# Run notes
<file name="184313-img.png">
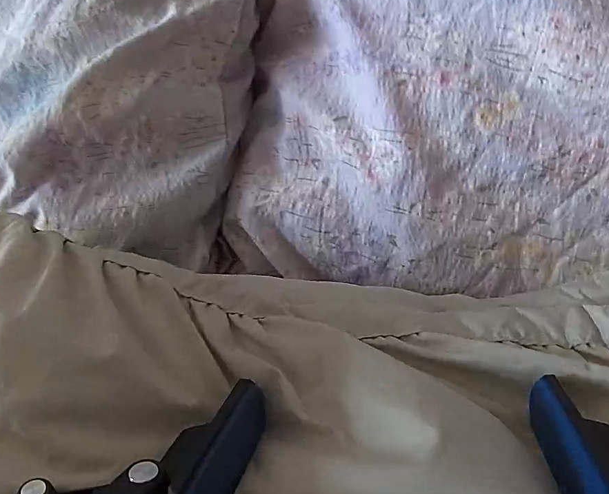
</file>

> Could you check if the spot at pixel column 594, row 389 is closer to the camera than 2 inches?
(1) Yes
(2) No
(2)
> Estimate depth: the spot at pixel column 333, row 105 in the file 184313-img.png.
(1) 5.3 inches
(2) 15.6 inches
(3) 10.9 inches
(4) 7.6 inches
(4)
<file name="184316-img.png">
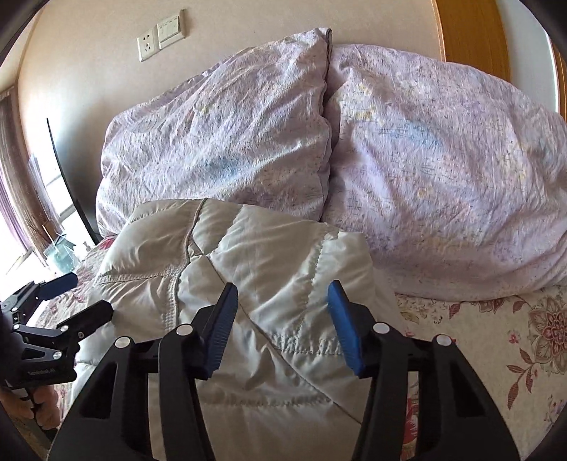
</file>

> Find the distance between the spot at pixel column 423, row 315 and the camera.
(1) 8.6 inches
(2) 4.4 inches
(1)
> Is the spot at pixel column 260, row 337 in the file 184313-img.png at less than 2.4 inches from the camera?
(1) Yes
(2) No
(2)
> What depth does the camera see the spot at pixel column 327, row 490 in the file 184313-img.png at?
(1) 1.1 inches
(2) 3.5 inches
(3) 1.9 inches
(2)
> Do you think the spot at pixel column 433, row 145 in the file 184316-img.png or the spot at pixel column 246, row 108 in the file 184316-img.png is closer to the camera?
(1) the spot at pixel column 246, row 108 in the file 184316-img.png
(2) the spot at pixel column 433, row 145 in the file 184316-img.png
(2)
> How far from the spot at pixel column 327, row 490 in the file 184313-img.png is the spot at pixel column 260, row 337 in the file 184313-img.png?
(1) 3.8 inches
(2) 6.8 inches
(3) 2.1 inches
(3)
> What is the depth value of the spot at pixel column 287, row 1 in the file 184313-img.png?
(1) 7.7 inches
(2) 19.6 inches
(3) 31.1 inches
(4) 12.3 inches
(1)
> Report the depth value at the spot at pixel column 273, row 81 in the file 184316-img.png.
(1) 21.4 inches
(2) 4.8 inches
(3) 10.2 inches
(3)
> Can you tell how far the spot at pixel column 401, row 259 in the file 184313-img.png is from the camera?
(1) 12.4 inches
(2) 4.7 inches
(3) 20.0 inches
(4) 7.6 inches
(4)
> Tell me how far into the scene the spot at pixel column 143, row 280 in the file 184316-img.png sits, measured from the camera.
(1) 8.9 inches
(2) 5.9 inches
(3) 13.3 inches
(2)
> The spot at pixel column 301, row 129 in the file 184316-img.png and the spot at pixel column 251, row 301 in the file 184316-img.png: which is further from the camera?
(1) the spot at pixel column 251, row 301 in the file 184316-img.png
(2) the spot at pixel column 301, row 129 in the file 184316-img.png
(2)
